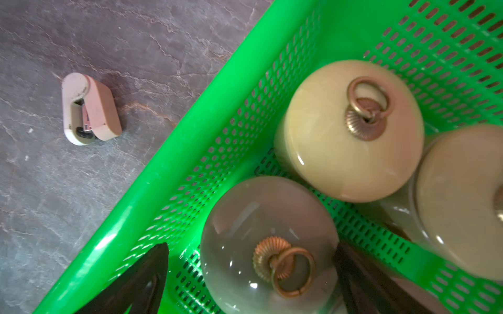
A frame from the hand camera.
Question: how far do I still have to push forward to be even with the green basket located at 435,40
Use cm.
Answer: 9.8 centimetres

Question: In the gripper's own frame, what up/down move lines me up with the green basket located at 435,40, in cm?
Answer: 10.0 centimetres up

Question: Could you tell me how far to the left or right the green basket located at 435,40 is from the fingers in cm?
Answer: 14.5 centimetres to the right

